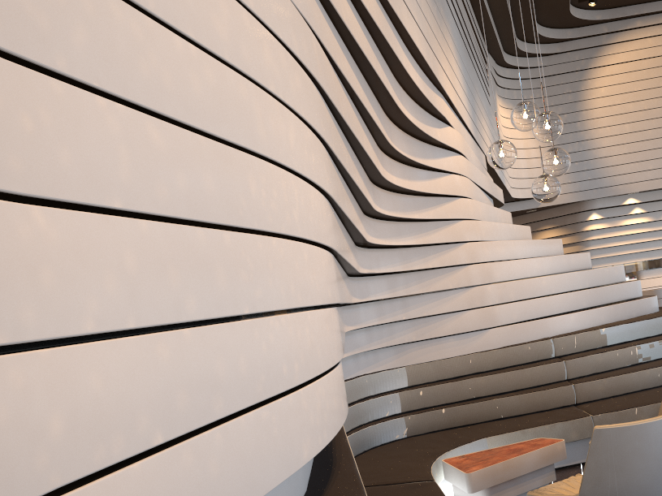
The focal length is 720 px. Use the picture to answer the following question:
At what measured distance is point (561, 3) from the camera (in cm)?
1220

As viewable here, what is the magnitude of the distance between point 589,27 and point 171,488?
14.0 meters

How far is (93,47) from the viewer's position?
109cm

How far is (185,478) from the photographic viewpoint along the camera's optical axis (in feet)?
3.62

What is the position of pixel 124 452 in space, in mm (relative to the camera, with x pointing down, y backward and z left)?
(284, -967, 288)

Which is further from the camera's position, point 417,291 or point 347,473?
point 417,291

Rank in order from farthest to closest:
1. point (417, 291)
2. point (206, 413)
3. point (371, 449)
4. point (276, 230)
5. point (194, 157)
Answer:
point (417, 291) > point (371, 449) > point (276, 230) > point (194, 157) > point (206, 413)

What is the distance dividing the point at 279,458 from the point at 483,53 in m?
10.5

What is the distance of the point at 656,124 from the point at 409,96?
1021 cm

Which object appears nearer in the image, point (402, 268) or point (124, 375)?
point (124, 375)

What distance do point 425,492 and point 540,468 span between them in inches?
41.8

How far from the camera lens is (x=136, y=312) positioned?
1.06m

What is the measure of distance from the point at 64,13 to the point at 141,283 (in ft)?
1.29

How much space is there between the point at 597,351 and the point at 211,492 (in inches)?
219

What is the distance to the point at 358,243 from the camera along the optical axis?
14.8ft

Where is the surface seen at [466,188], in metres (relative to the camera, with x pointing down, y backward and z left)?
(-0.48, -5.96, -1.10)

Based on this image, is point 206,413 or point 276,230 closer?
point 206,413

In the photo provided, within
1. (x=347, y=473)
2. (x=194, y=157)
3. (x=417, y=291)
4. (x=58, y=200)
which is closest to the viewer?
(x=58, y=200)

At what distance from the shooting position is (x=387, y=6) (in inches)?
147

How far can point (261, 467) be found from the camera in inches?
54.0

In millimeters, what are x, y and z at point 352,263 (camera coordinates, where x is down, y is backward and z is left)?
(78, -3541, -103)

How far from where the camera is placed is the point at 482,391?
560 cm

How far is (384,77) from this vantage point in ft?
12.5
